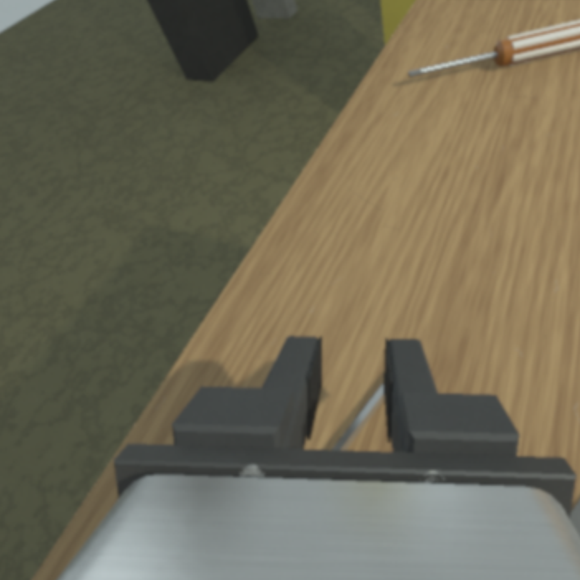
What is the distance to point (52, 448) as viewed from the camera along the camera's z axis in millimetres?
1350

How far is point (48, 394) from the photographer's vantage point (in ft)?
4.811

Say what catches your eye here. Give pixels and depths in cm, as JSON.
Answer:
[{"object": "screwdriver", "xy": [529, 47], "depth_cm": 27.6}]

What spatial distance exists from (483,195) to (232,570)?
228mm

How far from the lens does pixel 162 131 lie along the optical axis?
2.224m

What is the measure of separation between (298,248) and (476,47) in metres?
0.243

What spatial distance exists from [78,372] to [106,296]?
0.957ft

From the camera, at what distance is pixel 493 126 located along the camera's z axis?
26.0 centimetres

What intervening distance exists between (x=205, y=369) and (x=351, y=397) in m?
0.075

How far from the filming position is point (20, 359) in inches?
62.40

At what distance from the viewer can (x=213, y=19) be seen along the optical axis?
228.3 centimetres

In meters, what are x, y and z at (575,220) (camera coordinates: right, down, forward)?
(0.155, -0.037, 0.203)

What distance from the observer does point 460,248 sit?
8.43 inches

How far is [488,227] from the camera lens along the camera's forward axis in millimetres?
217

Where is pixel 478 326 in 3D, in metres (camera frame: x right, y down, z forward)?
(0.090, 0.017, 0.187)
